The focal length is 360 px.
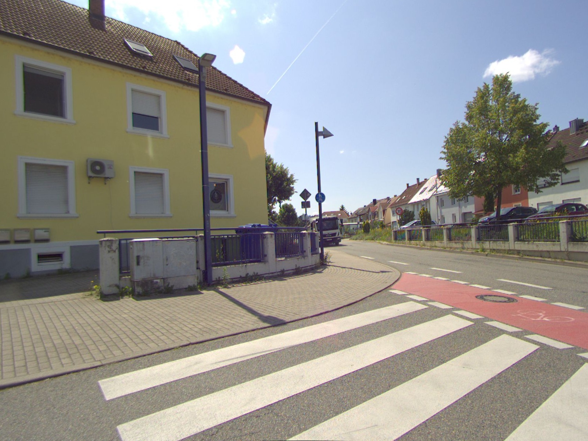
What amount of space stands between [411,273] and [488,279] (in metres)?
2.01

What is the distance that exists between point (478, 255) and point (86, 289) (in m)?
15.4

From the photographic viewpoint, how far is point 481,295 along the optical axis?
7.25m

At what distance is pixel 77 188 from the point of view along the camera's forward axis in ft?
40.8

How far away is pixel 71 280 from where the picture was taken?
9.72 m

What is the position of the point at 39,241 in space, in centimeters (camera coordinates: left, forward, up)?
(797, 1162, -64)

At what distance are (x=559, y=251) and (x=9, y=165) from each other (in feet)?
64.5

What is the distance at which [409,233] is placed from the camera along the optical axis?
26148mm

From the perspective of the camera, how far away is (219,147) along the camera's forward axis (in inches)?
639

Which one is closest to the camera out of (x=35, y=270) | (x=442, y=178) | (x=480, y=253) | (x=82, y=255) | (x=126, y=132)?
(x=35, y=270)

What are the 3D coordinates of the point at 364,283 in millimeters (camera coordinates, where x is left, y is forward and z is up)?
(-1699, 8587, -1450)

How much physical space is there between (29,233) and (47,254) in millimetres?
3335

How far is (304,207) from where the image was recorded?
56.3 ft

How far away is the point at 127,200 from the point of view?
44.3 ft

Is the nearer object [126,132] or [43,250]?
[43,250]

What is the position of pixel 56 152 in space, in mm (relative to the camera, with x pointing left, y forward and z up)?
(7762, 12087, 2123)

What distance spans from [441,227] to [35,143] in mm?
19987

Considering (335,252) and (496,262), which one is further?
(335,252)

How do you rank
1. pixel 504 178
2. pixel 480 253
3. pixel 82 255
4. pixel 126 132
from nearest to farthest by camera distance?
pixel 82 255, pixel 126 132, pixel 480 253, pixel 504 178

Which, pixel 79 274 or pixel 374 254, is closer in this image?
pixel 79 274

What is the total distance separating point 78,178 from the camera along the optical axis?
1248 centimetres

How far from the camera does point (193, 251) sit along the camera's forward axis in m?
9.23

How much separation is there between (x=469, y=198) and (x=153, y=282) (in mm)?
55732
